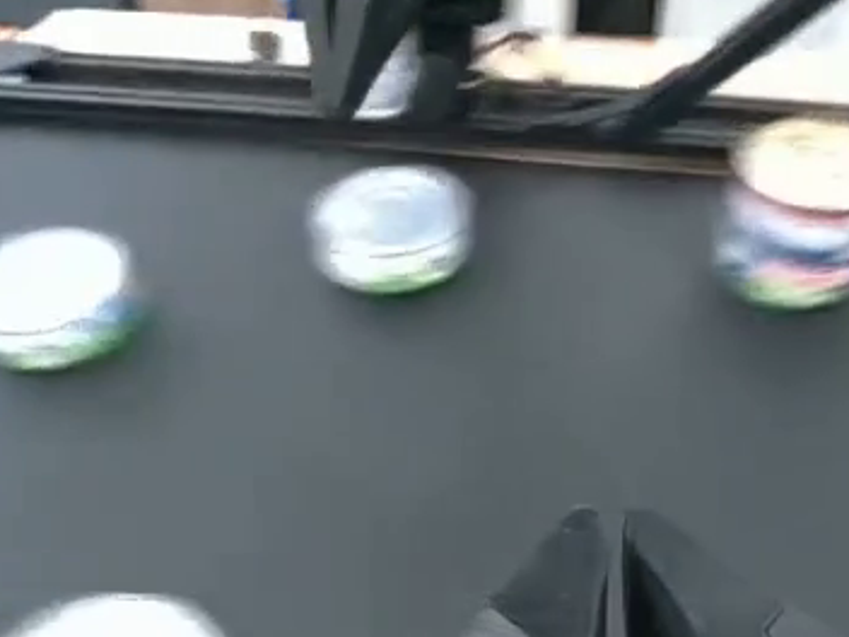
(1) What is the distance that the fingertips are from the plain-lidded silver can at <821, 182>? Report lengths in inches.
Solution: About 14.7 inches
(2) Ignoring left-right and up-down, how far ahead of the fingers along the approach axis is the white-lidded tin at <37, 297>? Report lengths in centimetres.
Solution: About 30.8 centimetres
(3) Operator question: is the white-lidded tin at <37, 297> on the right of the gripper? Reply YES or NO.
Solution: NO
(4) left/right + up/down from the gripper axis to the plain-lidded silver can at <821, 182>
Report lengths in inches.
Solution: 5.8 inches to the right, then 1.2 inches up
